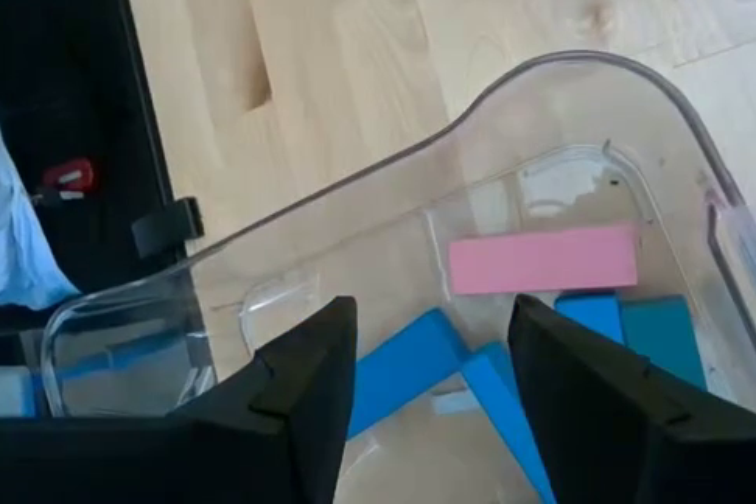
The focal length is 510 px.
Question: Tell me whether the pink block at <573, 260> needs to go down or up in the image to reach the blue block at <414, 361>.
Answer: down

Question: In the wrist camera image, does the blue block at <414, 361> need to be moved right or left to be at the pink block at <573, 260>?
Answer: right

Question: Is the pink block at <573, 260> less than 0.4 inches in width?
Answer: no

